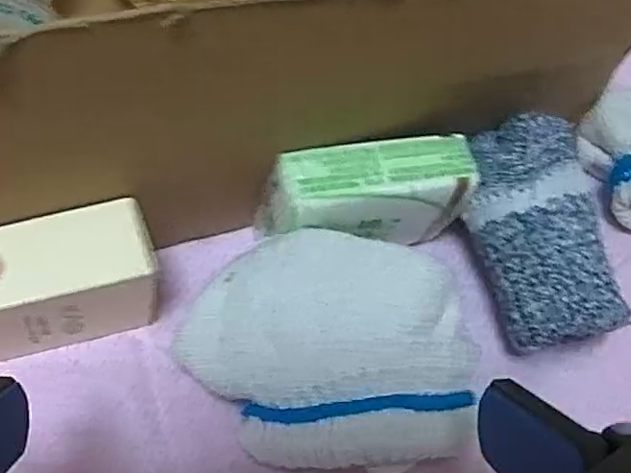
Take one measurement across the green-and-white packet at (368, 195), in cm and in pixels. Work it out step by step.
Physical size ≈ 6.6 cm
Edges: (263, 205), (475, 185)
Size in pixels = √((475 − 263)² + (205 − 185)²) = 213 px
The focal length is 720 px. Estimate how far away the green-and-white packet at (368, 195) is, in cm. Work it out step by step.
Distance = focal length × physical size / size in pixels = 720 × 6.6 / 213 = 22.3 cm
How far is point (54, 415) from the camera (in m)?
0.197
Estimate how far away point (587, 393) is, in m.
0.222
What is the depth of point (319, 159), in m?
0.205
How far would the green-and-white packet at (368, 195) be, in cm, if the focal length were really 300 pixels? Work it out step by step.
Distance = focal length × physical size / size in pixels = 300 × 6.6 / 213 = 9.3 cm
